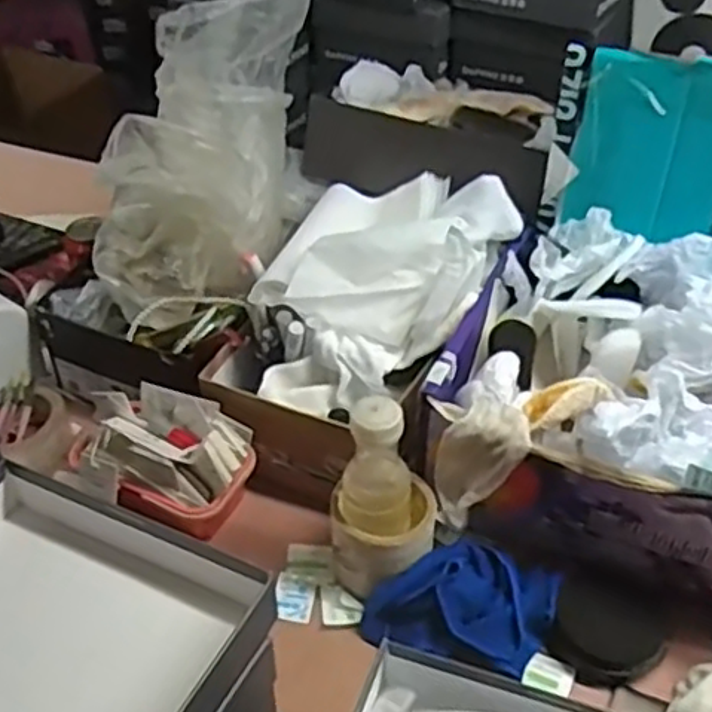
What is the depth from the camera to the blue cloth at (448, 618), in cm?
69.7
